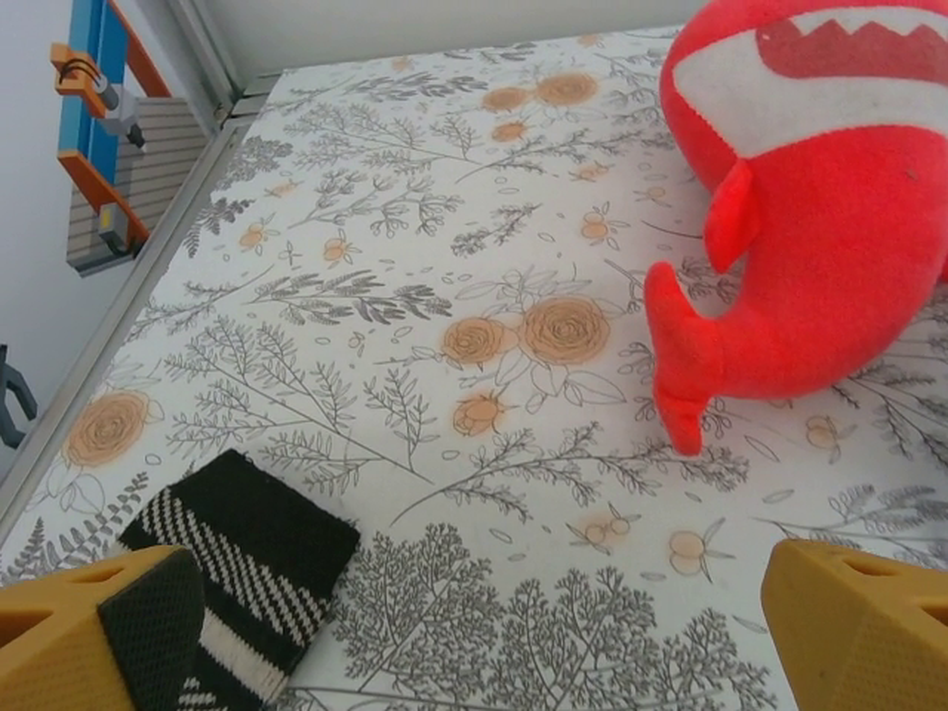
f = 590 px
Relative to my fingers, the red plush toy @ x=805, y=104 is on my right.
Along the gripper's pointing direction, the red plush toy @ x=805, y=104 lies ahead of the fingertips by 16.0 centimeters.
